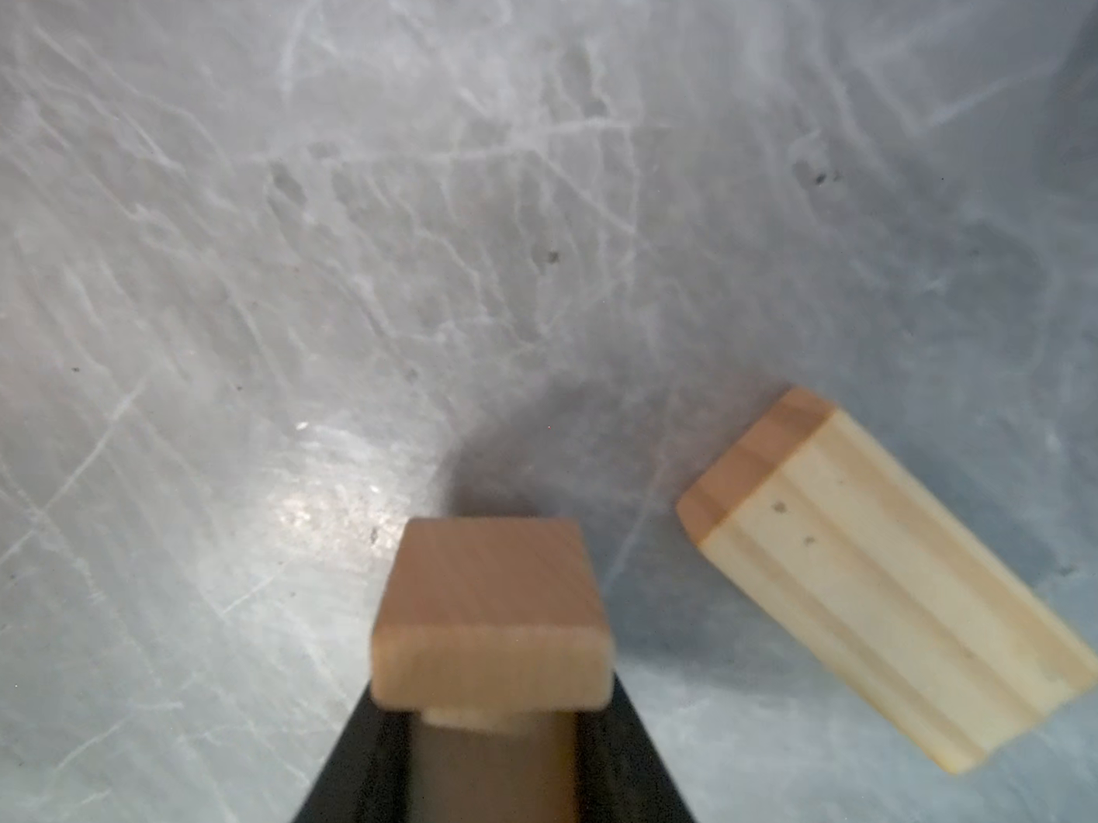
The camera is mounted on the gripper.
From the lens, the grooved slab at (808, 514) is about 79 millimeters away.
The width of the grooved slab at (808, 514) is 28 millimeters.
